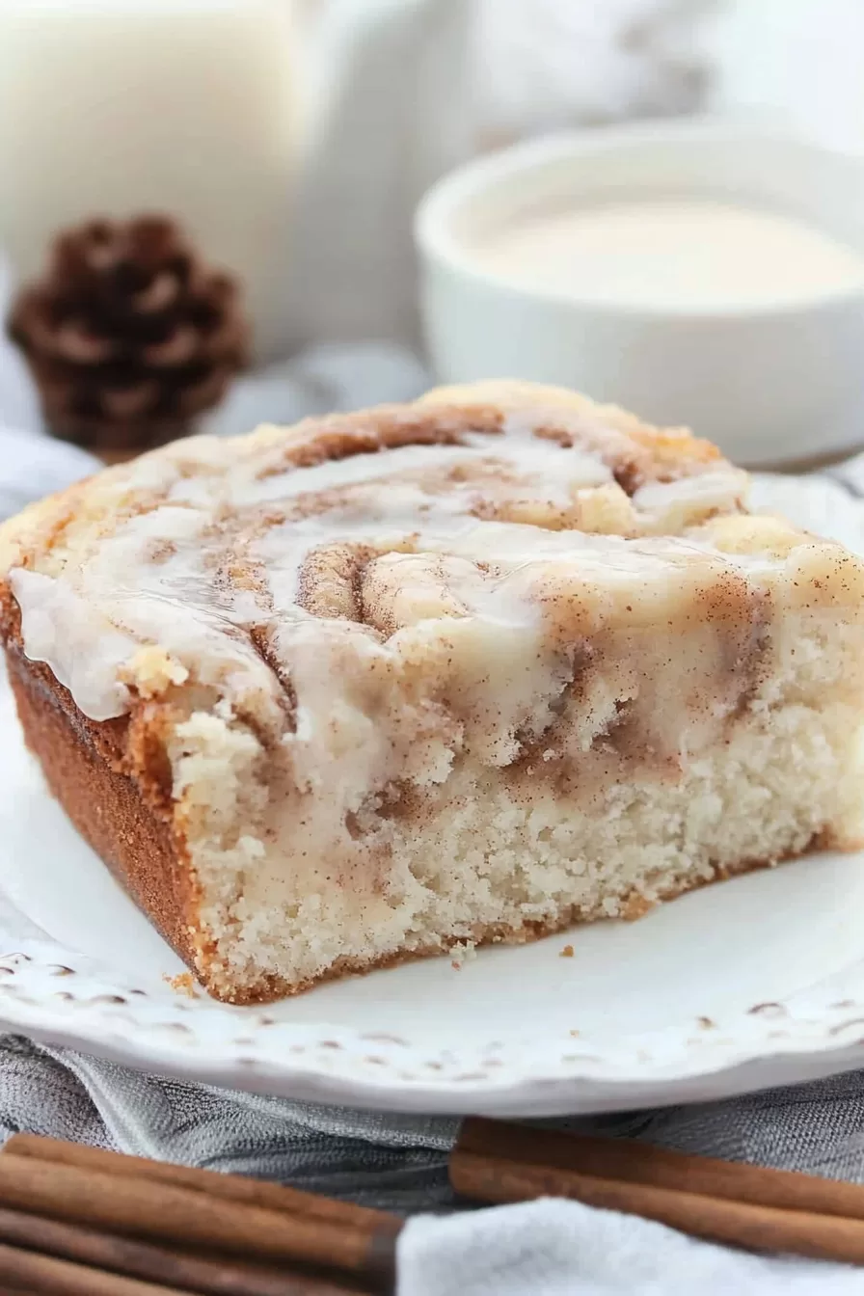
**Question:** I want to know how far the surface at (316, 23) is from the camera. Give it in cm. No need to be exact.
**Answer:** 49

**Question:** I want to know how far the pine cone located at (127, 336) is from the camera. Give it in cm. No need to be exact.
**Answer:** 48

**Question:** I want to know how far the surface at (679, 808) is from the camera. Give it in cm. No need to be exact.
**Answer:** 35

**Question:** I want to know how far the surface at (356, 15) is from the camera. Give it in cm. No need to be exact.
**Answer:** 48

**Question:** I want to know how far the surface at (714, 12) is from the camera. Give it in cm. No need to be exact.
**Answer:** 48

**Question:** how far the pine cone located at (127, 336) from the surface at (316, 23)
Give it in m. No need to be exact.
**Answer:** 0.08

